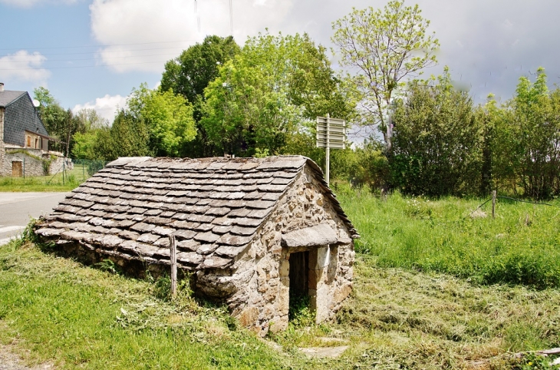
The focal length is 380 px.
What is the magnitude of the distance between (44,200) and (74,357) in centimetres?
1734

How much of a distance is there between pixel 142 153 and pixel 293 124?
48.2 feet

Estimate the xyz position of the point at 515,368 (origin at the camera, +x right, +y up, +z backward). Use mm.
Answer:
(2699, -2102, -4355)

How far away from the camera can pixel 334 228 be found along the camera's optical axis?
7539mm

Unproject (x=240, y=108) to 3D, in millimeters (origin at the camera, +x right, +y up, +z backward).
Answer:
(-2885, 5574, -27797)

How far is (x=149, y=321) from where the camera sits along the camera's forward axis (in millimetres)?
4793

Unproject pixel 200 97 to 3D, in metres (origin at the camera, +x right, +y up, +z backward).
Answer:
(-8.15, 8.94, -39.09)

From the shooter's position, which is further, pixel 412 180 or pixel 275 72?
pixel 275 72

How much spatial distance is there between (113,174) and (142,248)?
3.61 m

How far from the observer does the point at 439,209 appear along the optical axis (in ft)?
45.0

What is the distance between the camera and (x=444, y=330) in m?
6.66

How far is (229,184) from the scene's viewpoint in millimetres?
6922

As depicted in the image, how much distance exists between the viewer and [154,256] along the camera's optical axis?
5797 mm

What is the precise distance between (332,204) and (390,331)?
8.28ft

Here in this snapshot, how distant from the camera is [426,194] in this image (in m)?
18.7

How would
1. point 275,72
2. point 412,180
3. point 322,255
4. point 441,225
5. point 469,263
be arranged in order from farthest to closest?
point 275,72 > point 412,180 > point 441,225 > point 469,263 > point 322,255

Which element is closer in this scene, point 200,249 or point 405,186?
point 200,249

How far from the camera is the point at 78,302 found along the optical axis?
17.1ft

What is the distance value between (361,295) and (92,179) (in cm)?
667

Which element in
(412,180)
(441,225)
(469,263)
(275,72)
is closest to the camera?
(469,263)

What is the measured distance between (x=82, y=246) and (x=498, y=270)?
8522 millimetres

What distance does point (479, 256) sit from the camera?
891 centimetres

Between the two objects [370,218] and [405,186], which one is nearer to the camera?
[370,218]
